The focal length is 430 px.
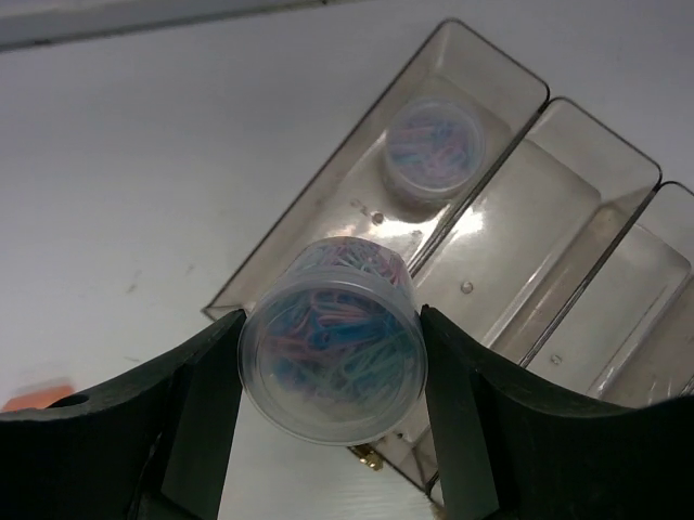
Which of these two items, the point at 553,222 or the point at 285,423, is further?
the point at 553,222

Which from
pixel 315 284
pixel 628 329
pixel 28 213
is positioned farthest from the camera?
pixel 28 213

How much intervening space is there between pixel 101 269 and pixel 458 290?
0.833ft

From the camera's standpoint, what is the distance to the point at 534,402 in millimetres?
69

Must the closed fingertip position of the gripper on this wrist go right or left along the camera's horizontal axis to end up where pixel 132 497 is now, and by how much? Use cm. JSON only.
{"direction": "left", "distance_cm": 3.1}

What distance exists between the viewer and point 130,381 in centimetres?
8.6

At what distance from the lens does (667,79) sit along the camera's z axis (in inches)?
12.02

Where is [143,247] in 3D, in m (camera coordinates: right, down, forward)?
(-0.148, -0.011, 0.307)

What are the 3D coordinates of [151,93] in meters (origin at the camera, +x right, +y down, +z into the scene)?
(-0.147, -0.126, 0.317)

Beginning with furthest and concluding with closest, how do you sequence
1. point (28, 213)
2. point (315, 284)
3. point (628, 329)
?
point (28, 213) > point (628, 329) > point (315, 284)

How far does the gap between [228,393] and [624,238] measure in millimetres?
284

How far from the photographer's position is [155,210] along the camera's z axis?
309 mm

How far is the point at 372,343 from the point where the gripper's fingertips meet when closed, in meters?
0.020

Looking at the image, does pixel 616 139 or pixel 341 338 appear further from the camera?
pixel 616 139

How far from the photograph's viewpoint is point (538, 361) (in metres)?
0.288

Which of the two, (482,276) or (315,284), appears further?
(482,276)

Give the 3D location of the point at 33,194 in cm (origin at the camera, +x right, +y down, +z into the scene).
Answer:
(-23.3, -5.1, 31.3)

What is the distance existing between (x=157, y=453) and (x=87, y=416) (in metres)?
0.023

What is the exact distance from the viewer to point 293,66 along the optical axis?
0.315 m

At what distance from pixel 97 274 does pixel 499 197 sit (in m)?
0.292

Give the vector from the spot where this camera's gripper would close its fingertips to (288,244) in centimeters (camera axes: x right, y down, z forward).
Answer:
(-3.7, -3.3, 15.5)

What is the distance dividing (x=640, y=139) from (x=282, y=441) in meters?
0.328

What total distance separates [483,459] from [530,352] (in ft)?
0.761

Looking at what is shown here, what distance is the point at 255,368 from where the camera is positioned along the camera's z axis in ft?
0.447

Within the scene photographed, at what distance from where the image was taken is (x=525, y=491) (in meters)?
0.063

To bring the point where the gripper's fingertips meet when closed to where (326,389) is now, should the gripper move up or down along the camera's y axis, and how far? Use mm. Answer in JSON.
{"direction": "down", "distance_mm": 21}

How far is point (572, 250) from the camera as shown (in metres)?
0.291
